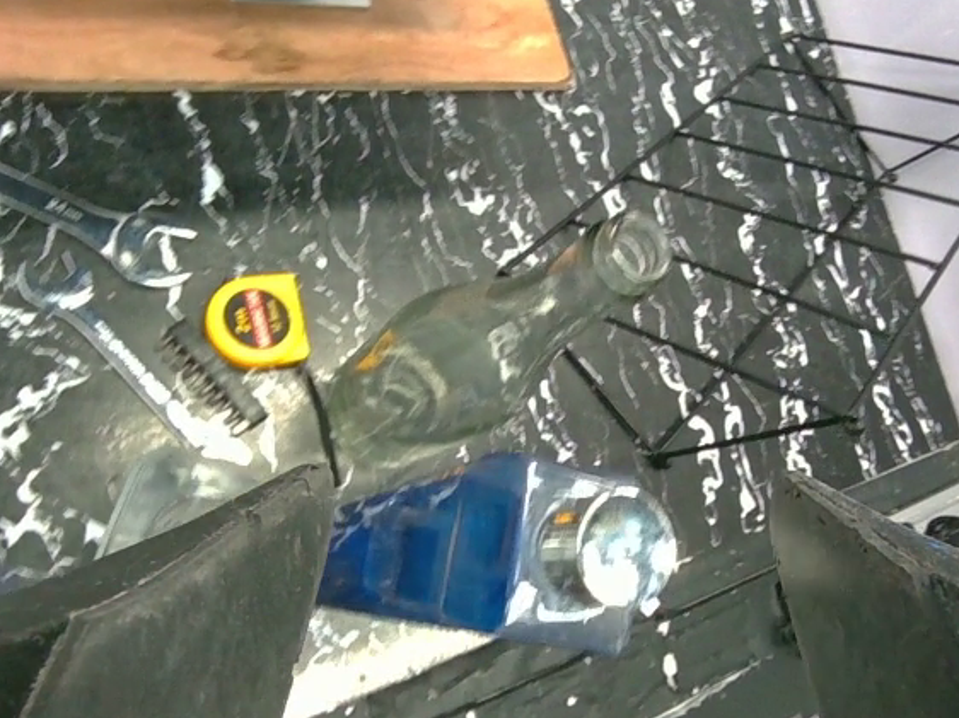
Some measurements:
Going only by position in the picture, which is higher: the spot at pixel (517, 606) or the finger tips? the finger tips
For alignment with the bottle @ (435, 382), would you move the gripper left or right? left
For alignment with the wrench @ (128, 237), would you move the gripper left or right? left
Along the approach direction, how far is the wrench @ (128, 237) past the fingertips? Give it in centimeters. ~27.4cm
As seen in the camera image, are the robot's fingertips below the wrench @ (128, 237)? yes
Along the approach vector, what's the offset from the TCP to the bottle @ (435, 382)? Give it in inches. ~5.9in
